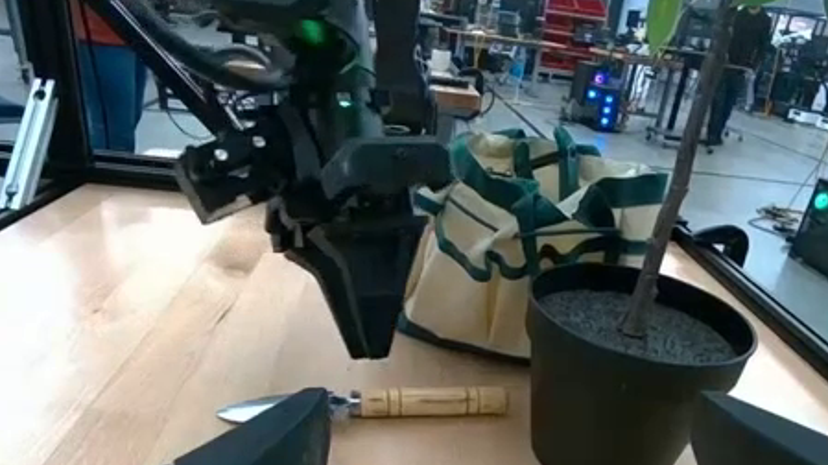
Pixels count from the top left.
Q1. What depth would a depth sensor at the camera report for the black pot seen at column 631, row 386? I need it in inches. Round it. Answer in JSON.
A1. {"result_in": 11}

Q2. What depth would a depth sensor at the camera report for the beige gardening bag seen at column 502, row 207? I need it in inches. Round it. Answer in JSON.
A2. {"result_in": 15}

